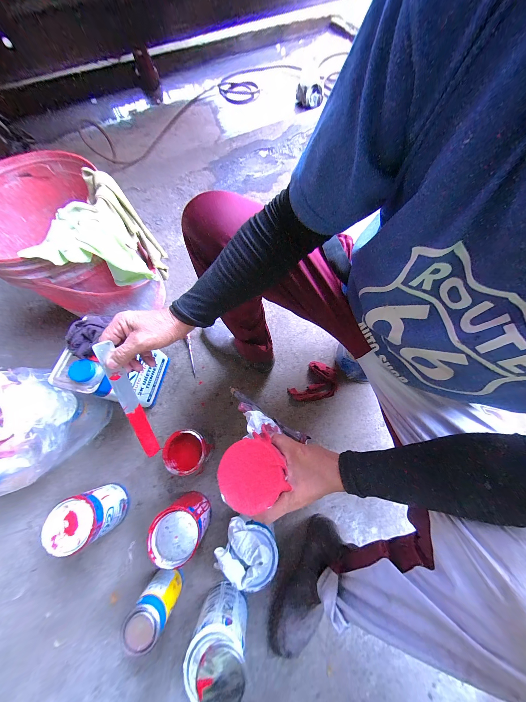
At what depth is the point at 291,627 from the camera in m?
0.47

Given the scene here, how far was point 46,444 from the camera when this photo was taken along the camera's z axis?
0.51 meters

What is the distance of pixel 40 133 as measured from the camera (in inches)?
47.73

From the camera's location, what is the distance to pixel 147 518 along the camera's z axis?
574mm

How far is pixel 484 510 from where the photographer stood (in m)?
0.24

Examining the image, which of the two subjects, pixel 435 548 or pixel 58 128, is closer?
pixel 435 548

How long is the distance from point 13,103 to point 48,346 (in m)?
1.42

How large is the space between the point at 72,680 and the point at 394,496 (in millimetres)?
814

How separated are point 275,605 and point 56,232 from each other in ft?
2.92

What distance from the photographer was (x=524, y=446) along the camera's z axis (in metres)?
0.25

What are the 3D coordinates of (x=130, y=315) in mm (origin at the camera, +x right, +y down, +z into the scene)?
(-187, -49, 311)

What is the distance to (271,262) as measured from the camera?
312 millimetres

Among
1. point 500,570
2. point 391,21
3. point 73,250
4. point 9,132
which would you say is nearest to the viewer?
point 391,21

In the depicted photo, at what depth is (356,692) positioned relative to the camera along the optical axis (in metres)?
0.47

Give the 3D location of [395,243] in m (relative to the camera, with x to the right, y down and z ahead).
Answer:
(0.117, -0.095, 0.195)

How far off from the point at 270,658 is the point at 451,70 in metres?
0.92

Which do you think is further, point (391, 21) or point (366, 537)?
point (366, 537)

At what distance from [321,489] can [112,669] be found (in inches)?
27.31

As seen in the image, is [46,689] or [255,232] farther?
[46,689]

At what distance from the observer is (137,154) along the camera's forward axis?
122.6 cm

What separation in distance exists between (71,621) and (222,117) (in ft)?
7.50

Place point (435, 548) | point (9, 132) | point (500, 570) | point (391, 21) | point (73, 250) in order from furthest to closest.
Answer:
point (9, 132) > point (73, 250) > point (435, 548) > point (500, 570) > point (391, 21)

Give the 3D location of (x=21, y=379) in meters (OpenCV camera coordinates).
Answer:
(-0.589, 0.069, 0.539)
